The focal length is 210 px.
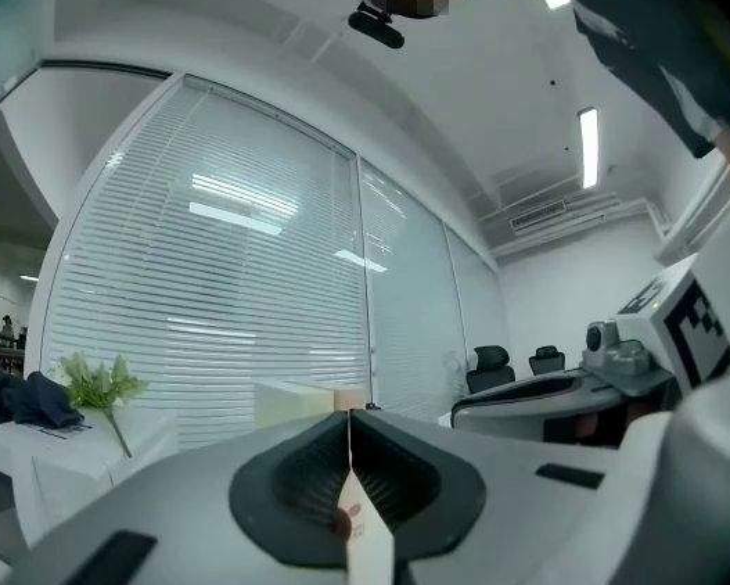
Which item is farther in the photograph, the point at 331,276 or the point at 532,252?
the point at 532,252

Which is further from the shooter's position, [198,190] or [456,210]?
[456,210]

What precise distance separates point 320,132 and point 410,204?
0.84 m

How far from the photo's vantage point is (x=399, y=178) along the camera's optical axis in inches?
60.17

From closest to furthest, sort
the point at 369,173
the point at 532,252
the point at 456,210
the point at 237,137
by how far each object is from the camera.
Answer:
the point at 237,137 → the point at 369,173 → the point at 456,210 → the point at 532,252

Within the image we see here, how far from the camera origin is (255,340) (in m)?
0.58

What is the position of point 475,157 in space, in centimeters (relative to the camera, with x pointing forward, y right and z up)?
(226.7, 141.5, 169.7)

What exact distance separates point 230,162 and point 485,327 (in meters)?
2.48

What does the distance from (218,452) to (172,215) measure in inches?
29.47

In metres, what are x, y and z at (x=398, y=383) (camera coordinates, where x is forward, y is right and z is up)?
(0.936, 0.162, -0.427)

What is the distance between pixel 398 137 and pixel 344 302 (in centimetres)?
196.0

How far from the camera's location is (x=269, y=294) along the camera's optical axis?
0.65m

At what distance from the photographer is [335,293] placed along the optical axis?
2.769 feet

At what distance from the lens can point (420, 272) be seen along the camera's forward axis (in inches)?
53.46

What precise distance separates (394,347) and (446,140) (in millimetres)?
2465

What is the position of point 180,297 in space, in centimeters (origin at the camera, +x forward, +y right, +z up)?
(45.4, -50.8, -0.8)

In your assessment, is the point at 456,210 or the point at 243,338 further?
the point at 456,210

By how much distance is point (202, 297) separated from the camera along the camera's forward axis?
0.50 meters

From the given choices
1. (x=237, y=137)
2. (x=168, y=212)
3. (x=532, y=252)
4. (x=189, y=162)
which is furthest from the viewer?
(x=532, y=252)

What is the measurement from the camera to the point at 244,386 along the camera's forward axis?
0.51m

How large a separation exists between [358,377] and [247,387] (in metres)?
0.43

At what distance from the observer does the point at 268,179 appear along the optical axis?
2.491ft

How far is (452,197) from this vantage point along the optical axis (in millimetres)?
2494
